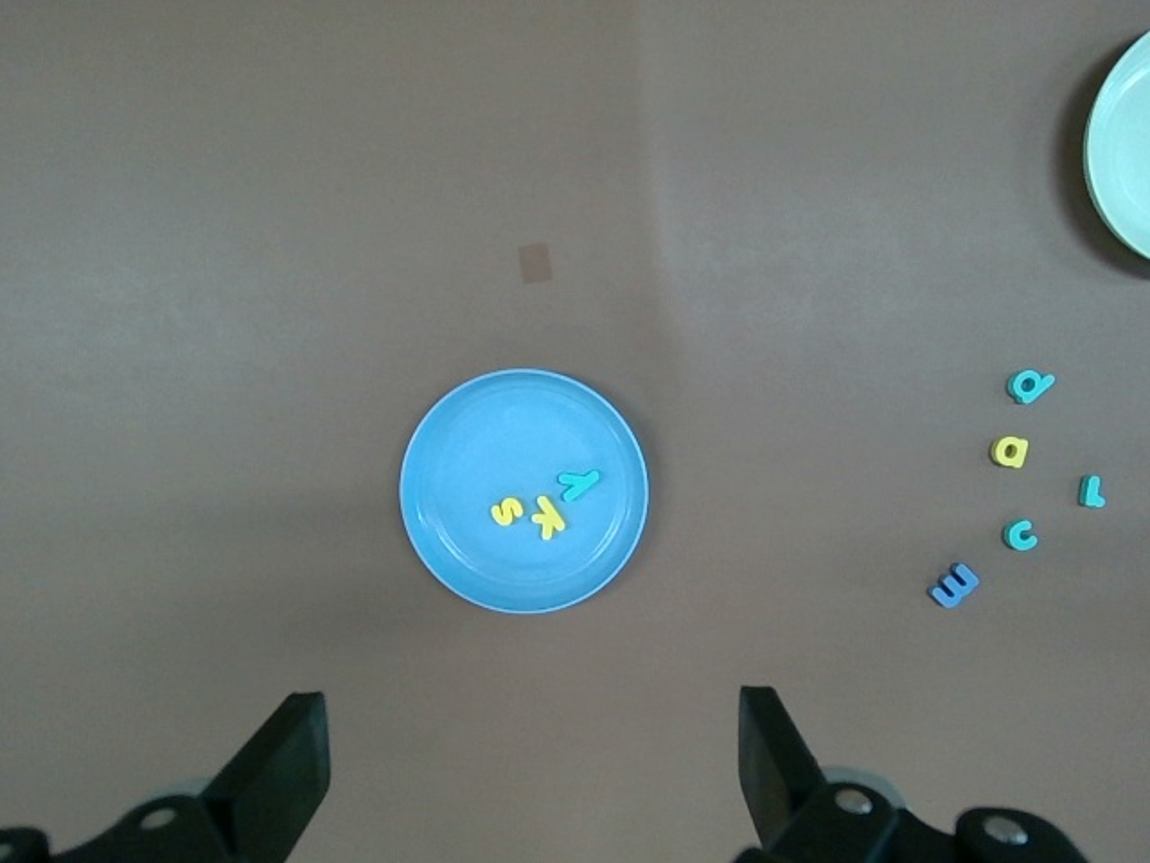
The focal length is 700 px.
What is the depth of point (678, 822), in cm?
60.7
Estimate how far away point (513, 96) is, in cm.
54.7
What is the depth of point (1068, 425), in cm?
57.0
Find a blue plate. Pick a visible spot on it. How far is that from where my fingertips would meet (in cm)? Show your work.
Where the fingertips would meet: pixel (536, 702), depth ≈ 16.4 cm
Blue plate: pixel (493, 448), depth ≈ 57.0 cm
Forward = object depth - fingertip depth = 57.0 - 16.4 = 40.6 cm
Right of the fingertips ≈ -6.1 cm
Down from the fingertips ≈ -5.5 cm
Straight-line distance = √(forward² + right² + down²) = √(40.6² + (-6.1)² + (-5.5)²) = 41.4 cm
